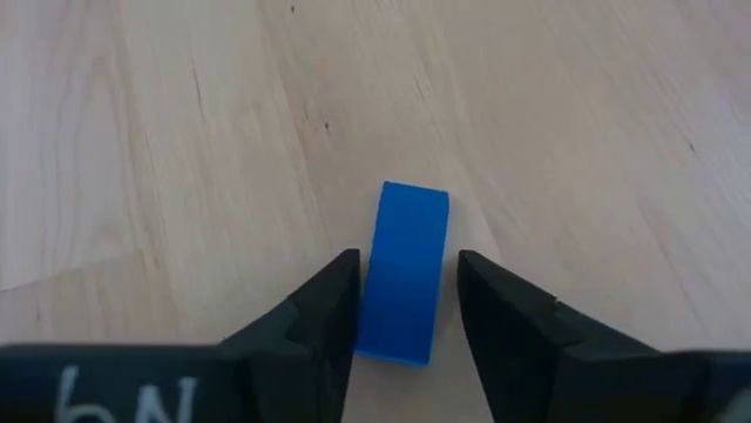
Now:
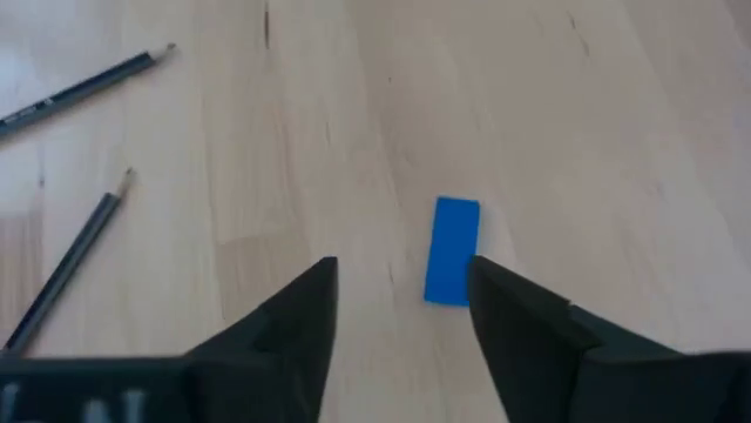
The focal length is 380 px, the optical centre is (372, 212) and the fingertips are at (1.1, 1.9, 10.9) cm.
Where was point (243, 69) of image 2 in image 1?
out of view
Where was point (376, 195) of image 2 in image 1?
[279, 184]
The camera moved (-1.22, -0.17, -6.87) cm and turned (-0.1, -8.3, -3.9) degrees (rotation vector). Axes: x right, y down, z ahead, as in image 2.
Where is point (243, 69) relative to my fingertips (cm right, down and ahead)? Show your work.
Match in image 1: out of view, so can't triangulate
Depth by eye ~ 21.4 cm
Right of the camera = (x - centre x) * depth / focal length = (243 - 372) * 21.4 / 380 = -7.3 cm
Down from the camera = (y - centre y) * depth / focal length = (69 - 212) * 21.4 / 380 = -8.1 cm
Offset = (right, down, depth) - fingertips = (-7.3, -8.1, 21.4) - (1.1, 1.9, 10.9) = (-8.4, -10.0, 10.5) cm
Between the fingers? no
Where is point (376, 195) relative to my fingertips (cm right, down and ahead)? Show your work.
Match in image 1: (279, 184)
Lens distortion: small
With the camera's turn undone = (279, 184) rotated by (0.1, 8.3, 3.9) degrees = (338, 180)
Shift in x = 338 - 376 = -38 px
Pixels from centre = 338 - 372 = -34 px
Depth = (focal length * move right - pixels from centre * move ahead) / shift = (380 * (-1.22) - (-34) * (-6.87)) / (-38) = (-463.6 - 233.58) / (-38) = -697.18 / (-38) = 18.3 cm
Right of the camera = (x - centre x) * depth / focal length = (376 - 372) * 18.3 / 380 = 0.2 cm
Down from the camera = (y - centre y) * depth / focal length = (195 - 212) * 18.3 / 380 = -0.8 cm
Offset = (right, down, depth) - fingertips = (0.2, -0.8, 18.3) - (1.1, 1.9, 10.9) = (-0.9, -2.7, 7.4) cm
Between the fingers? no
